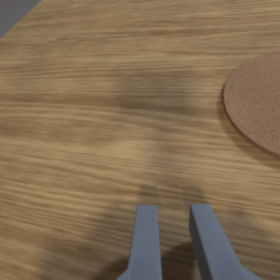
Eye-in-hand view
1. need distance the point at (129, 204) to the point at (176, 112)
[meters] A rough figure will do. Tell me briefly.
Approximately 0.07 meters.
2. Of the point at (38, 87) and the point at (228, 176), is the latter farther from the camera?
Nope.
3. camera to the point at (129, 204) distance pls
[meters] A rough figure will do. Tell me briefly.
0.12 meters or so.
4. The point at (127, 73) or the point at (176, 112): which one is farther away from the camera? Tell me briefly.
The more distant is the point at (127, 73).
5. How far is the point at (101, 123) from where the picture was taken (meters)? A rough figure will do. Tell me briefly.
Roughly 0.16 meters.
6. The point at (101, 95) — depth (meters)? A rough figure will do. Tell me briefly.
The depth is 0.17 meters.
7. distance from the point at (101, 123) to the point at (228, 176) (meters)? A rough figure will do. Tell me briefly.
Just about 0.09 meters.
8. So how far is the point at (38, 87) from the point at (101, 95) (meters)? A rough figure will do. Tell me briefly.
0.06 meters
